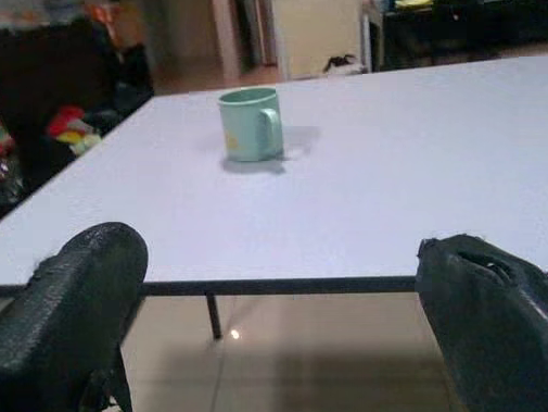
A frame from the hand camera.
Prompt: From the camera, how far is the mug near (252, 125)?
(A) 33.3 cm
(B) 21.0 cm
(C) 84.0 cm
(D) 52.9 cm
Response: D

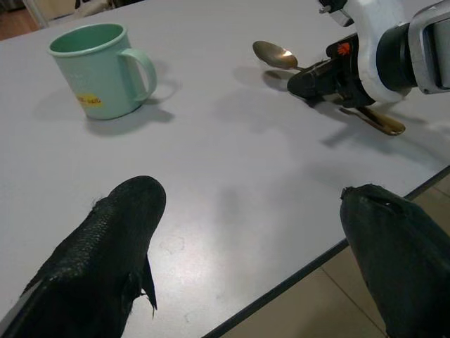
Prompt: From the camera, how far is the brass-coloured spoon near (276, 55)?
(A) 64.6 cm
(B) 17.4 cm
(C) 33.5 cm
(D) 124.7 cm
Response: C

